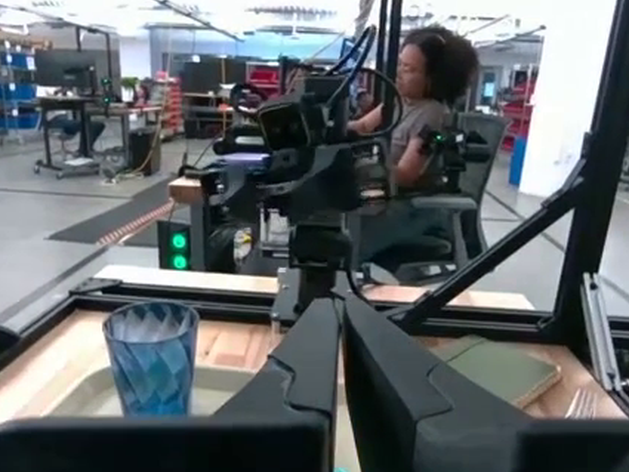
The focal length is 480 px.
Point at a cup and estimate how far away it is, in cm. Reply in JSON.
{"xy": [150, 385], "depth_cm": 44.4}
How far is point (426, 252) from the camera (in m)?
1.75
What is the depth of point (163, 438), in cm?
3.5
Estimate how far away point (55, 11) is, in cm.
520.3
